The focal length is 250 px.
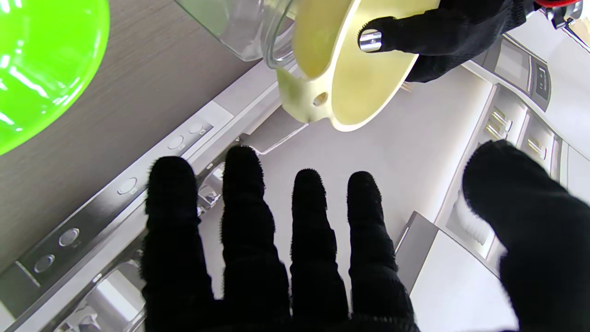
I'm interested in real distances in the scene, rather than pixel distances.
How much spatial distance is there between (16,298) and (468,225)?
0.741m

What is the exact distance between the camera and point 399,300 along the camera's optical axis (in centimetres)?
10.3

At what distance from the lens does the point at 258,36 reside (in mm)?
159

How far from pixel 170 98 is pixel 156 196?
1.082ft

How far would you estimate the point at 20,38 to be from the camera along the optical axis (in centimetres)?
13.5

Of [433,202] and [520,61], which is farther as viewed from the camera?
[520,61]

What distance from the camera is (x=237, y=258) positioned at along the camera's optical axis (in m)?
0.091

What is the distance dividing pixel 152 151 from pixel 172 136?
0.136 ft

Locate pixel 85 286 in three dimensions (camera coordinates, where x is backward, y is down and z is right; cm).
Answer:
(-35.6, 17.6, -31.0)

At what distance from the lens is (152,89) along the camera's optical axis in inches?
12.92

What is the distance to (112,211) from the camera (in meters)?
0.392

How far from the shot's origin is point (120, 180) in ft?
1.341

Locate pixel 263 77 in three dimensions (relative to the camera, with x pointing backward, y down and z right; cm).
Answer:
(-52.2, -17.8, -7.7)

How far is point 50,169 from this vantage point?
0.928 ft

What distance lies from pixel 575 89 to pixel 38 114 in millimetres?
1187

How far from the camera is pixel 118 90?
0.917 ft

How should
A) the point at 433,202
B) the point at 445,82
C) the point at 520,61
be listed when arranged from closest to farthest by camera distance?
the point at 433,202, the point at 445,82, the point at 520,61

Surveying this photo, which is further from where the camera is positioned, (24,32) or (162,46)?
(162,46)

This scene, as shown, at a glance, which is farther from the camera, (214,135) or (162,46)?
(214,135)

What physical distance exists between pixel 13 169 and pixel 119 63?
0.480ft

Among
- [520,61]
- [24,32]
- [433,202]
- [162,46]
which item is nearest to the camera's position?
[24,32]

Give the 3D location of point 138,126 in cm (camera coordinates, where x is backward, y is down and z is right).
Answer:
(-36.3, -5.4, -23.6)

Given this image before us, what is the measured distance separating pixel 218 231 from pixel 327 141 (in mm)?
261
